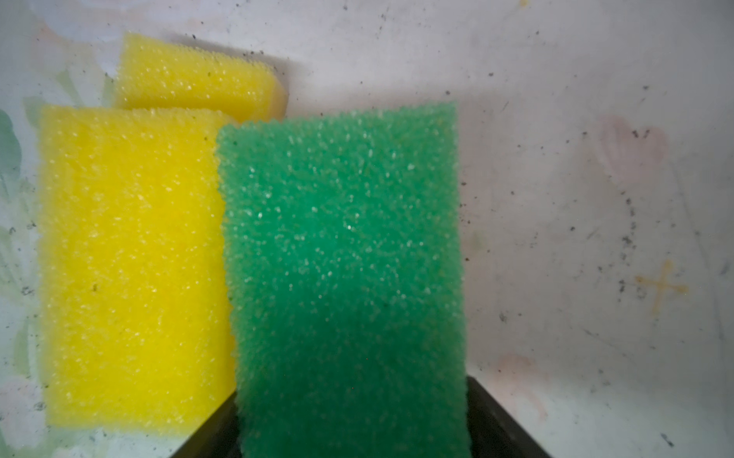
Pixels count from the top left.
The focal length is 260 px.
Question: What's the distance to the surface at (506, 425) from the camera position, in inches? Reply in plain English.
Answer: The camera sees the surface at (506, 425) at a depth of 2.7 in.

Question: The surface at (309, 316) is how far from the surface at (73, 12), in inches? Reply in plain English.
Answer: Measured point to point, the surface at (73, 12) and the surface at (309, 316) are 8.0 in apart.

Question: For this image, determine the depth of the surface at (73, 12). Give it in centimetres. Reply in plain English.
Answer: The estimated depth of the surface at (73, 12) from the camera is 14.0 cm.

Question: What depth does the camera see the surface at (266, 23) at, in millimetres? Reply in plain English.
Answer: The surface at (266, 23) has a depth from the camera of 139 mm.

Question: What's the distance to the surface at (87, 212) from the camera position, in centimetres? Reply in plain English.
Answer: The surface at (87, 212) lies at roughly 9.4 cm from the camera.

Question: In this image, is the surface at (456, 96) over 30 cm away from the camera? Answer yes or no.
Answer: No.

